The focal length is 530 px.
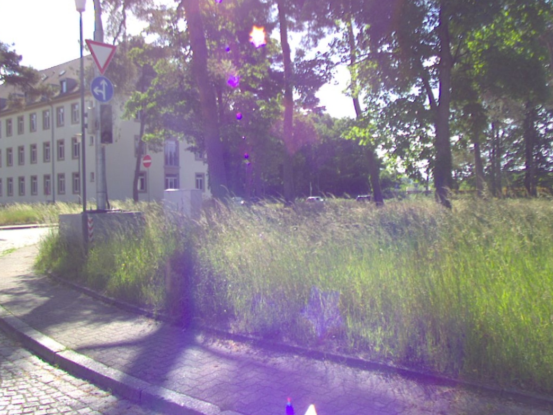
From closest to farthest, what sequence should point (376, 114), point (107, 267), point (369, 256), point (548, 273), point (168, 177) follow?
point (548, 273), point (369, 256), point (107, 267), point (376, 114), point (168, 177)

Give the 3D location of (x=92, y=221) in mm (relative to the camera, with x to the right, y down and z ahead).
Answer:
(-3241, 239, 9170)

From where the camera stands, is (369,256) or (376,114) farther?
(376,114)

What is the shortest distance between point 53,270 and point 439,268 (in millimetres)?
7349

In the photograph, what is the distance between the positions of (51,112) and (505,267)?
58.3 metres

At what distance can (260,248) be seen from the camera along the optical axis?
239 inches

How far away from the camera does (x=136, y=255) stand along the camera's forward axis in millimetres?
7973

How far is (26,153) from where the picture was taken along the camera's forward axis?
59400 millimetres

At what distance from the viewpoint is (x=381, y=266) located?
17.6 feet

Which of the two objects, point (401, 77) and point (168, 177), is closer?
point (401, 77)

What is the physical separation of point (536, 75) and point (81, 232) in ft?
50.6

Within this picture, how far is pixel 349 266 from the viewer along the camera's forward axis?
5790 mm

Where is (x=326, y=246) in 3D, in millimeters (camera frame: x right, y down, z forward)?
(575, 441, 6200)

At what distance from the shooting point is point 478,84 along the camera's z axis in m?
22.2

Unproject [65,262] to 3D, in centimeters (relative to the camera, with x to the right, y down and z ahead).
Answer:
(-377, 94, 928)

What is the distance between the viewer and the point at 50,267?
395 inches

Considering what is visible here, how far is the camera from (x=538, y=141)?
269ft

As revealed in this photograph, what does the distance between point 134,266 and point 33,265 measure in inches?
181

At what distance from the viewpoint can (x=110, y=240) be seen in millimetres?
9571

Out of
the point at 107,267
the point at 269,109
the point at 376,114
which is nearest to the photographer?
the point at 107,267

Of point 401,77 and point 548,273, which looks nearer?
point 548,273

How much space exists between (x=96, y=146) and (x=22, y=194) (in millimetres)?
15842

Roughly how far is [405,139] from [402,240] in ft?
53.0
